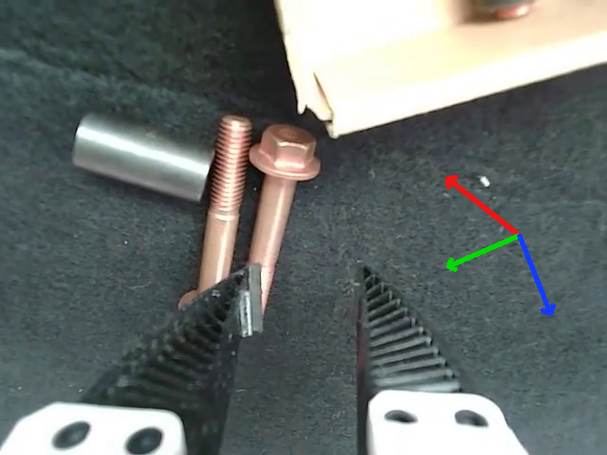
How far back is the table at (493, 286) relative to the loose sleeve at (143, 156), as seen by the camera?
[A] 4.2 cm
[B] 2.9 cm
[B] 2.9 cm
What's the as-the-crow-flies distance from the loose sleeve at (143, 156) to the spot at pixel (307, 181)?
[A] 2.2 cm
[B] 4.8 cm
[B] 4.8 cm
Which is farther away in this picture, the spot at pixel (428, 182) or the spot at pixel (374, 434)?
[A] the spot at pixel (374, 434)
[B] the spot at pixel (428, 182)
[B] the spot at pixel (428, 182)
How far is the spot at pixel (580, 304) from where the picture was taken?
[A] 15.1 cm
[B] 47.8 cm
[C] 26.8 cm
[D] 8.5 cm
[A] 15.1 cm
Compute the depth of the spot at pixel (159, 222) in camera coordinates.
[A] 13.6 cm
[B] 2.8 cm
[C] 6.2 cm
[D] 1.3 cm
[A] 13.6 cm
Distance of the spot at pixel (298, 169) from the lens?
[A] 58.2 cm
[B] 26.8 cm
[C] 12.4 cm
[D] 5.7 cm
[C] 12.4 cm
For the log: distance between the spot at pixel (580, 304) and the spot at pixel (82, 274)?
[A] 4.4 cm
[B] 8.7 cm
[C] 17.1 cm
[C] 17.1 cm
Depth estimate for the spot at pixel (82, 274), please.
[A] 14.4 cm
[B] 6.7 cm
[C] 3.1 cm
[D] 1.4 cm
[A] 14.4 cm
